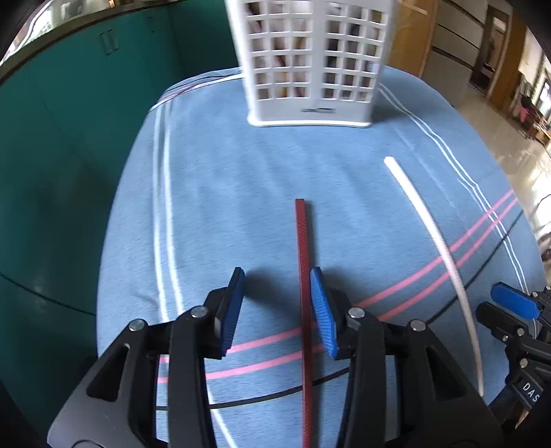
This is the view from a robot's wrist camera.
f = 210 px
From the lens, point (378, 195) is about 162 millimeters away.
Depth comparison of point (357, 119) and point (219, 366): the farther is point (357, 119).
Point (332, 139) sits 196 millimeters from the camera.
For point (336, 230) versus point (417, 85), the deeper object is point (417, 85).
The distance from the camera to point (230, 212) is 158 millimeters.
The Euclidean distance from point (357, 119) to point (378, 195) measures 96 millimeters.
